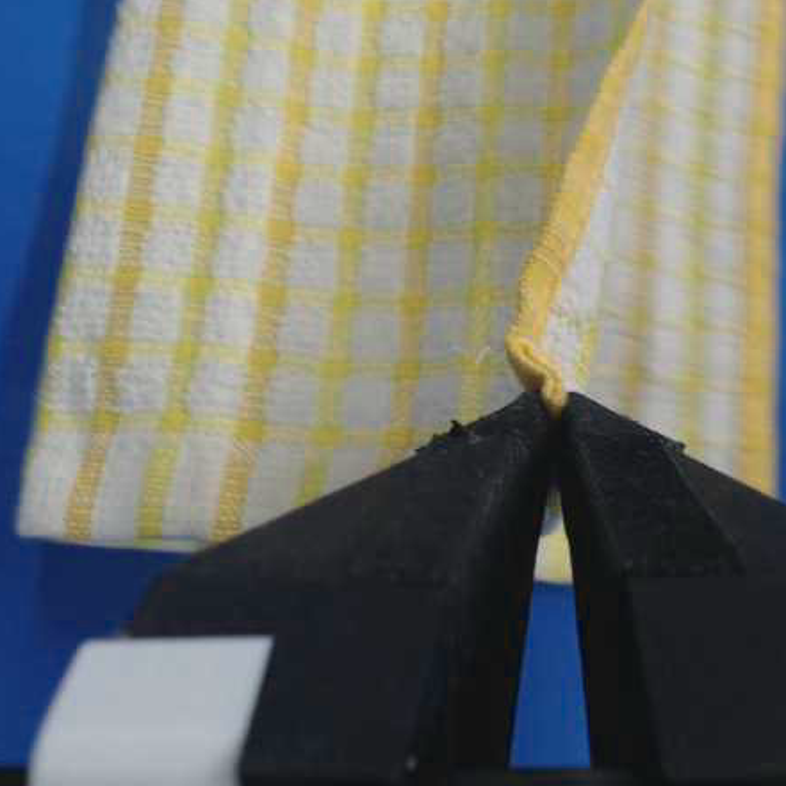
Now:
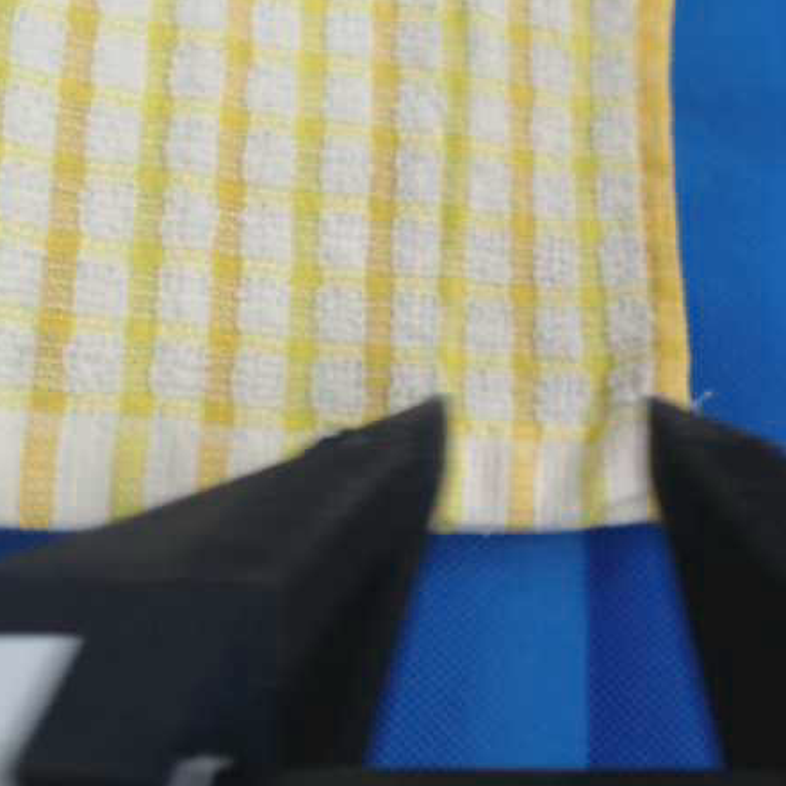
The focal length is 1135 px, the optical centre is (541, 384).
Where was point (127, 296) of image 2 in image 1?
[181, 321]
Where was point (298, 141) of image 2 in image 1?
[336, 191]
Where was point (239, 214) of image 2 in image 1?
[282, 253]
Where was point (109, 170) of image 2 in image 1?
[169, 210]
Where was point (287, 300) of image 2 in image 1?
[322, 329]
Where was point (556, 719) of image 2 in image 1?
[555, 718]
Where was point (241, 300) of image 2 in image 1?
[282, 325]
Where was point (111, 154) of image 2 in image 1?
[171, 196]
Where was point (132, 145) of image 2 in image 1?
[190, 189]
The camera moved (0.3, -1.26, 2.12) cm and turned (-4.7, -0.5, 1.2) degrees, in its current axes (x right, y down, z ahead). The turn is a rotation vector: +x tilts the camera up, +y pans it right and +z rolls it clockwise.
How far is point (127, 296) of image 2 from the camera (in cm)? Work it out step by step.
Same point in image 1: (181, 321)
Lens distortion: small
With the camera's turn undone = (181, 321) rotated by (4.7, 0.5, -1.2) degrees = (187, 235)
Shift in y = 235 - 296 = -61 px
Pixels from centre = 235 - 384 = -149 px
Depth = (focal length * move down - pixels from centre * move ahead) / shift = (1135 * (-1.26) - (-149) * 2.12) / (-61) = (-1430.1 - (-315.88)) / (-61) = -1114.22 / (-61) = 18.3 cm
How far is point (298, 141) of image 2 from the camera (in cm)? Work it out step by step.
Same point in image 1: (336, 191)
Lens distortion: small
With the camera's turn undone = (336, 191) rotated by (4.7, 0.5, -1.2) degrees = (338, 98)
Shift in y = 98 - 141 = -43 px
Pixels from centre = 98 - 384 = -286 px
Depth = (focal length * move down - pixels from centre * move ahead) / shift = (1135 * (-1.26) - (-286) * 2.12) / (-43) = (-1430.1 - (-606.32)) / (-43) = -823.78 / (-43) = 19.2 cm
